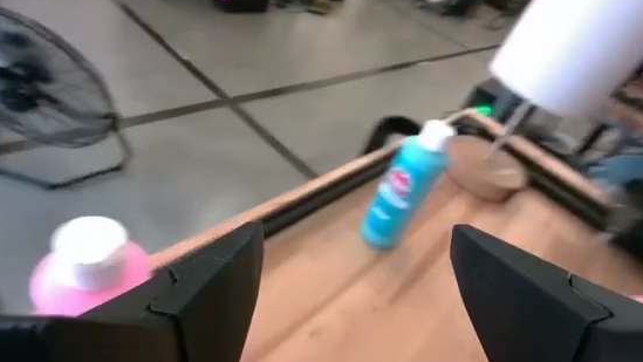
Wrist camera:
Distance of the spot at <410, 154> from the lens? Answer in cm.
The spot at <410, 154> sits about 38.4 cm away.
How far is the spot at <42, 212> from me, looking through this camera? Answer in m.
Maybe 1.315 m.
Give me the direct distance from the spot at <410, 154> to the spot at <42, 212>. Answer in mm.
About 1410 mm.
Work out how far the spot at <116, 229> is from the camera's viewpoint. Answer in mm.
Roughly 179 mm from the viewpoint.
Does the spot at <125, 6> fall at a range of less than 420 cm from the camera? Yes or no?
Yes.
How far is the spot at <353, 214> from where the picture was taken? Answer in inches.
Depth: 19.1 in.
